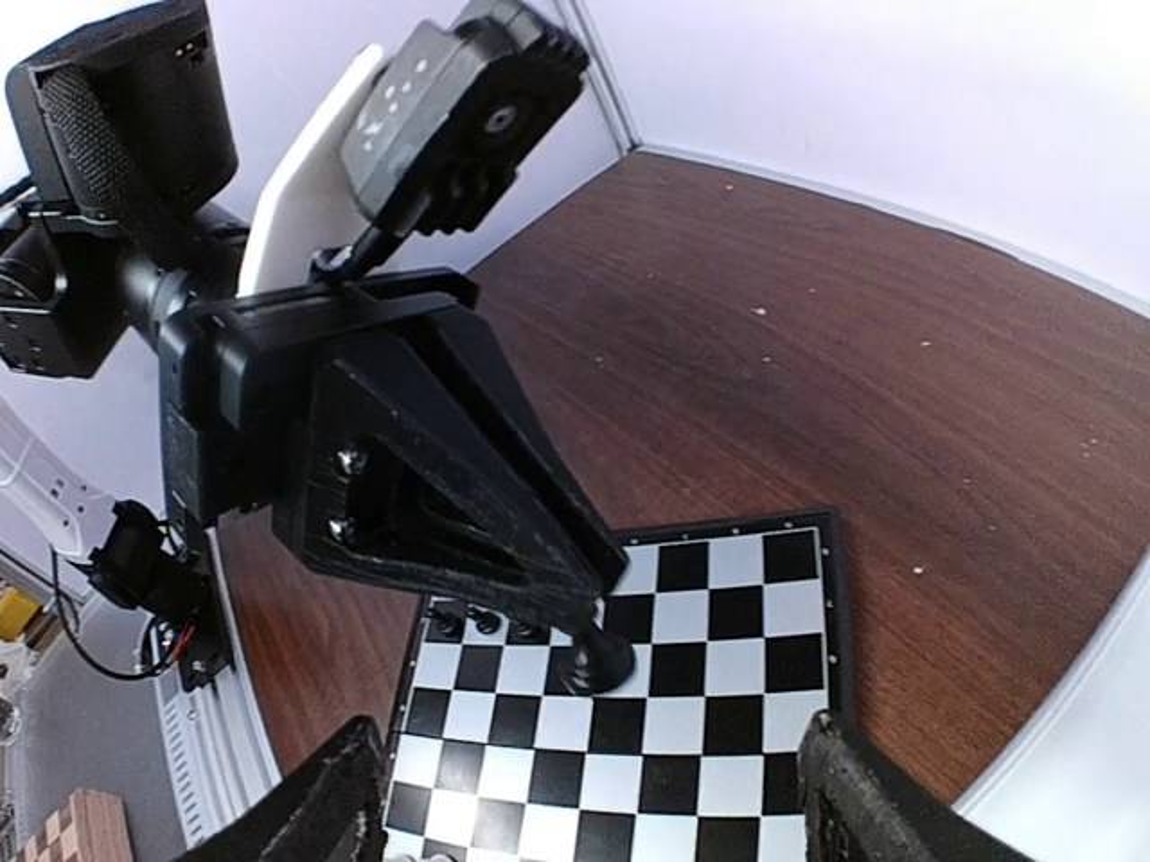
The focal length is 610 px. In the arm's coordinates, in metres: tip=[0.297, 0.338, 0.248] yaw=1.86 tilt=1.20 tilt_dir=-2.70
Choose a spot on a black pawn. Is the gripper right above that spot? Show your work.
Black pawn: pixel (450, 624)
Spot straight below the gripper: (758, 831)
Error right in the picture: about -0.178 m
Error up in the picture: about 0.143 m
Picture right, in the arm's axes = (cos(yaw), sin(yaw)) = (cos(1.86), sin(1.86)) = (-0.285, 0.958)
Picture up, in the arm's axes = (-sin(yaw), cos(yaw)) = (-0.958, -0.285)
Move = error right * picture right + error up * picture up = -0.178 * (-0.285, 0.958) + 0.143 * (-0.958, -0.285) = (-0.086, -0.211) m
Target = tip + move = (0.297, 0.338) + (-0.086, -0.211) = (0.211, 0.127) m
Distance to move = sqrt((-0.086)^2 + (-0.211)^2) = 0.228 m
Lined up (within 0.02 m)? 0.228 >= 0.02, so no
